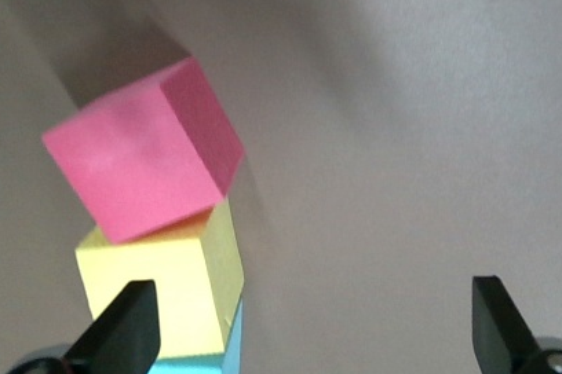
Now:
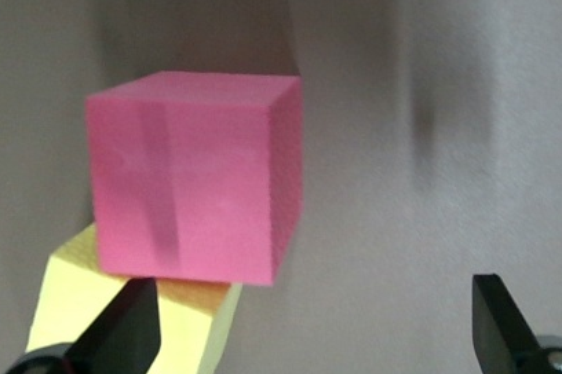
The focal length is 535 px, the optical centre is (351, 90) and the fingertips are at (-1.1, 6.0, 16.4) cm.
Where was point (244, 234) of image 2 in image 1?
[188, 175]
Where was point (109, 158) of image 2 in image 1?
[77, 169]
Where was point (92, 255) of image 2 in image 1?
[104, 239]
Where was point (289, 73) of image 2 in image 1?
[183, 56]
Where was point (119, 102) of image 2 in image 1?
[66, 128]
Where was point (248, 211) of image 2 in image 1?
[183, 159]
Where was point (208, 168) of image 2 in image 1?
[144, 143]
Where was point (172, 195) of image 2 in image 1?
[131, 172]
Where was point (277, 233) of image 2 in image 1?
[212, 164]
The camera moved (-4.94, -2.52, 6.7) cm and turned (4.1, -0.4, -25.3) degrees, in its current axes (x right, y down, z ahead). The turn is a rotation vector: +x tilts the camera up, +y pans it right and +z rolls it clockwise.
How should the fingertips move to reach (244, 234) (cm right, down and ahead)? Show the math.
In image 1: (188, 175)
Lens distortion: small
Without the rotation = (188, 175) rotated by (-4.1, 0.4, 25.3) degrees = (161, 135)
Parallax in y = 135 - 234 = -99 px
Pixels from centre = 135 - 90 = 45 px
Depth = (focal length · move down - pixels from centre · move ahead) / parallax = (535 · (-2.52) - 45 · 6.7) / (-99) = (-1348.2 - 301.5) / (-99) = -1649.7 / (-99) = 16.7 cm
Right of the camera = (x - centre x) · depth / focal length = (244 - 351) · 16.7 / 535 = -3.3 cm
Down from the camera = (y - centre y) · depth / focal length = (234 - 90) · 16.7 / 535 = 4.5 cm
From the fingertips = (right, down, depth) - fingertips = (-3.3, 4.5, 16.7) - (-1.1, 6.0, 16.4) = (-2.2, -1.5, 0.3) cm
Would the fingertips close on that exact spot? maybe
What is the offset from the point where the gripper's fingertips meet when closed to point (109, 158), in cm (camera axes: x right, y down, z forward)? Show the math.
In image 1: (77, 169)
Lens distortion: small
Without the rotation = (77, 169) rotated by (-4.1, 0.4, 25.3) degrees = (65, 82)
Parallax in y = 82 - 158 = -76 px
Pixels from centre = 82 - 90 = -8 px
Depth = (focal length · move down - pixels from centre · move ahead) / parallax = (535 · (-2.52) - (-8) · 6.7) / (-76) = (-1348.2 - (-53.6)) / (-76) = -1294.6 / (-76) = 17.0 cm
Right of the camera = (x - centre x) · depth / focal length = (109 - 351) · 17.0 / 535 = -7.7 cm
Down from the camera = (y - centre y) · depth / focal length = (158 - 90) · 17.0 / 535 = 2.2 cm
From the fingertips = (right, down, depth) - fingertips = (-7.7, 2.2, 17.0) - (-1.1, 6.0, 16.4) = (-6.6, -3.8, 0.6) cm
Would the fingertips close on that exact spot? no
